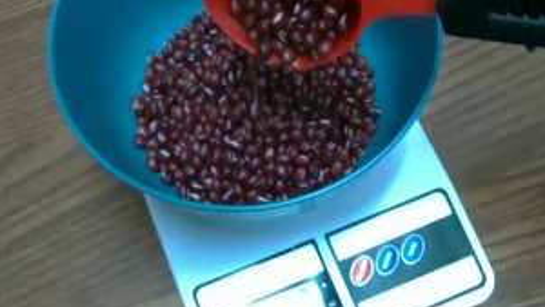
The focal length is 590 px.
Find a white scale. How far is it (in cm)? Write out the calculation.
Pixel: (311, 282)
Endpoints: (186, 304), (460, 203)
Size in the image = sqrt((460 - 186)**2 + (304 - 203)**2) = 292 px
Actual size ~ 15.1 cm
Depth = focal length * actual size / size in the image = 590 * 15.1 / 292 = 30.5 cm
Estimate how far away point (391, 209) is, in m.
0.307
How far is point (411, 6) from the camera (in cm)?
19.8
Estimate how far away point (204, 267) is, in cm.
30.3
